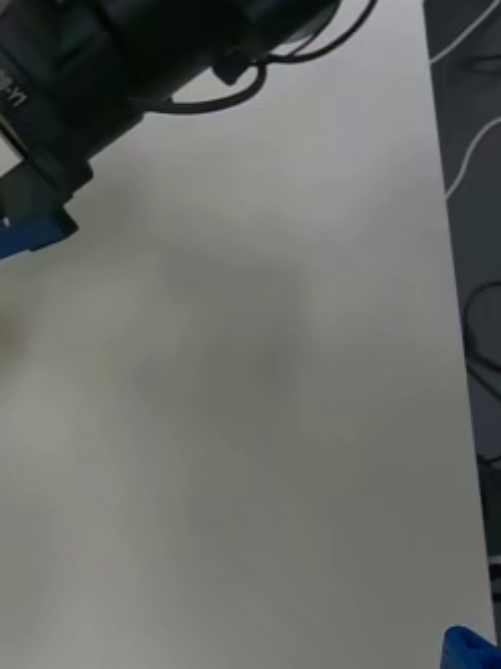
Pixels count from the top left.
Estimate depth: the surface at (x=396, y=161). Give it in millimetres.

655 mm.

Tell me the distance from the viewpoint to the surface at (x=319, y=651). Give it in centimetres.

40.2 cm.

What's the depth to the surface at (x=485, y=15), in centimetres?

231.4 cm.

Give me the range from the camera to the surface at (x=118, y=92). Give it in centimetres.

34.1 cm.

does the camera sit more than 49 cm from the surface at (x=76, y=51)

No.

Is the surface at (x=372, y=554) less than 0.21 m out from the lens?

No.

